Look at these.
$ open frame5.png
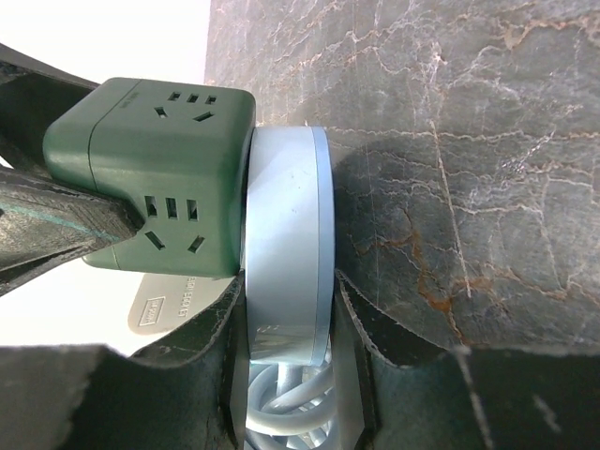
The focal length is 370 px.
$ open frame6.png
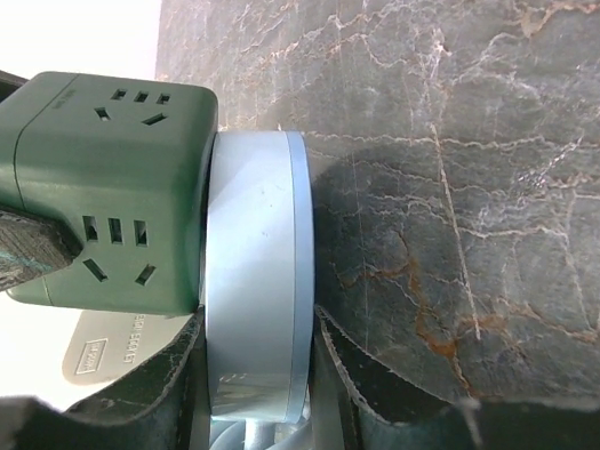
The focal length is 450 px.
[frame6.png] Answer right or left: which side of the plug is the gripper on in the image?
right

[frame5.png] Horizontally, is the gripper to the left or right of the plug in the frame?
right

